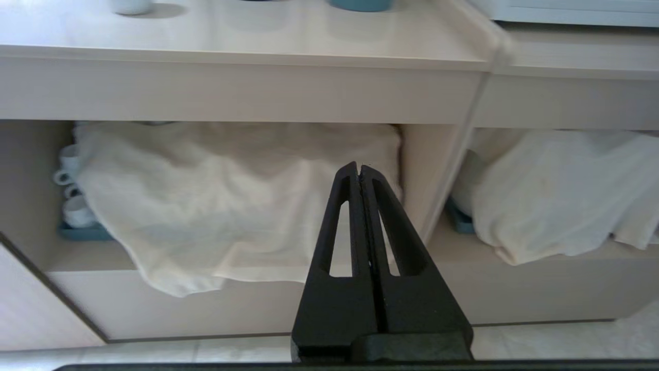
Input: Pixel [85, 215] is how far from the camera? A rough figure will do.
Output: 0.75 metres
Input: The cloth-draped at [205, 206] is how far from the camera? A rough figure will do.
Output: 0.74 metres
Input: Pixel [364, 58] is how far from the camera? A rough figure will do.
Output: 0.44 metres
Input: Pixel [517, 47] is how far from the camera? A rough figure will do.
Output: 0.49 metres
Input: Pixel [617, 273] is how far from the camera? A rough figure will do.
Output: 0.91 metres
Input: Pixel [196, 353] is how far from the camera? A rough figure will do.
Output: 1.00 metres
